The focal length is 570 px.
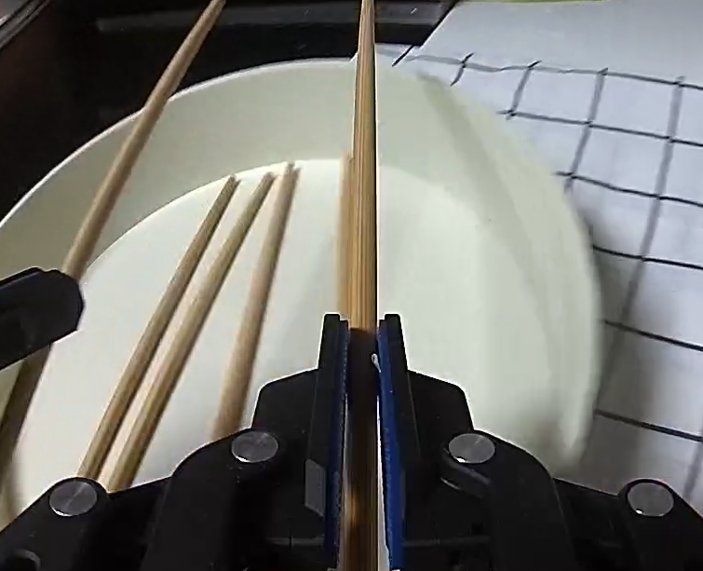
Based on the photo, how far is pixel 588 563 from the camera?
7.0 cm

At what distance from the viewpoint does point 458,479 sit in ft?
0.259

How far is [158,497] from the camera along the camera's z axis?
76mm

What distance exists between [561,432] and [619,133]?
0.207 m

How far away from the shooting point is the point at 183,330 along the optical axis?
0.260 m

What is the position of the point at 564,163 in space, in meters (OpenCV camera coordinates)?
(0.112, -0.062, 0.281)

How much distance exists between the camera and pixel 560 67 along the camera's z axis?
1.024ft

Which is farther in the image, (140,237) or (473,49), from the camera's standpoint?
(473,49)

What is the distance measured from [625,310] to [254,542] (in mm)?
204

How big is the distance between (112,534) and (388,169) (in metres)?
0.237

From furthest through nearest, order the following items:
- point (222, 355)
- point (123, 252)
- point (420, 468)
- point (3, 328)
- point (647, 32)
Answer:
point (647, 32), point (123, 252), point (222, 355), point (3, 328), point (420, 468)

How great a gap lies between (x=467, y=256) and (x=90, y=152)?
0.206 metres

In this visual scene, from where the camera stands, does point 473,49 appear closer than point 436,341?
No

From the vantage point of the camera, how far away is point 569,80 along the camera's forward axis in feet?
0.994

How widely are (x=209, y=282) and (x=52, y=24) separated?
19.9 cm

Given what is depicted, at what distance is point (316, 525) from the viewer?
72 millimetres

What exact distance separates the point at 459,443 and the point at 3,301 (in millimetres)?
115

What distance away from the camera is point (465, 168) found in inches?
9.39

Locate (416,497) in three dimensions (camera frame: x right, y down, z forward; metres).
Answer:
(0.009, 0.031, 0.078)

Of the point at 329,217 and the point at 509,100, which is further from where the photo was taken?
the point at 509,100

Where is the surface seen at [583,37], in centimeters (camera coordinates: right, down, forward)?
(16.3, -16.8, 34.8)

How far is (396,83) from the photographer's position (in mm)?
241

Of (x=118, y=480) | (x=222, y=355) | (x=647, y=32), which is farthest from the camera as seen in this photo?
(x=647, y=32)
